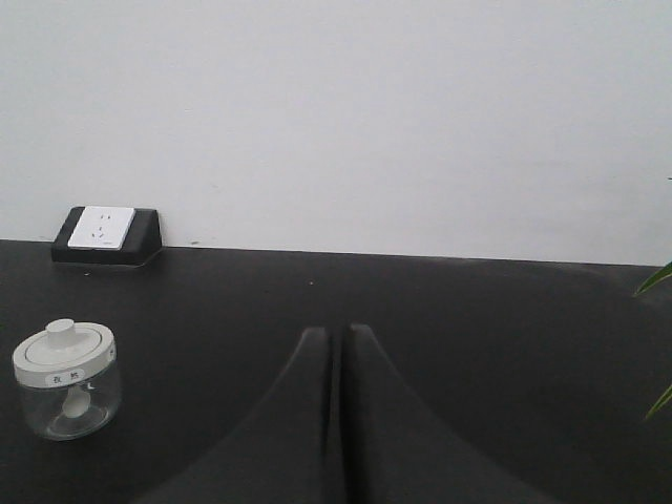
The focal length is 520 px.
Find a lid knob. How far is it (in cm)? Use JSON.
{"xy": [61, 336], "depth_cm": 44.5}
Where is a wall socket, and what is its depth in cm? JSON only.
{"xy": [101, 228], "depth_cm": 85.4}
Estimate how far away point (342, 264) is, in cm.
85.5
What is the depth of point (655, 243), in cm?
86.8
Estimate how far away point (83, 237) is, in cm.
84.1
